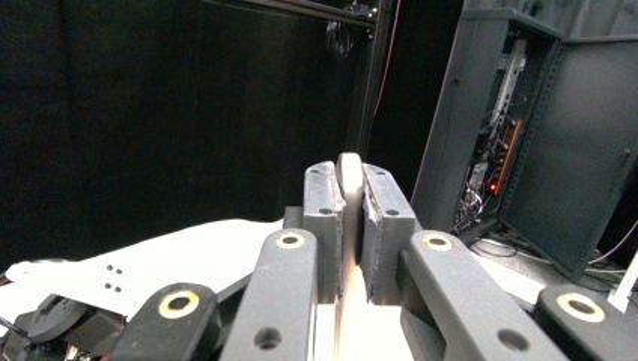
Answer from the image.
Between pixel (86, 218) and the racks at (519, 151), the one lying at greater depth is the racks at (519, 151).
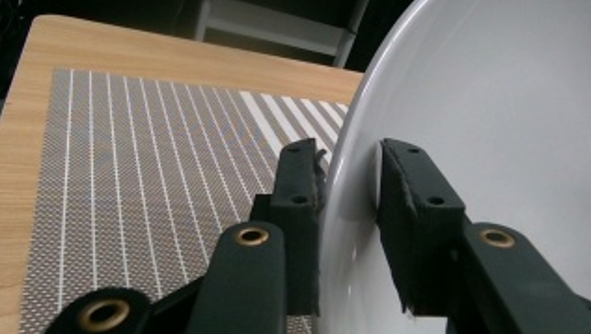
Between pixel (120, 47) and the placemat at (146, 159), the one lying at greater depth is pixel (120, 47).
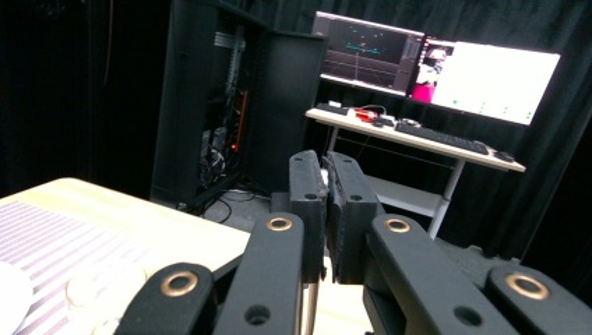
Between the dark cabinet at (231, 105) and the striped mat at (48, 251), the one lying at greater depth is the dark cabinet.
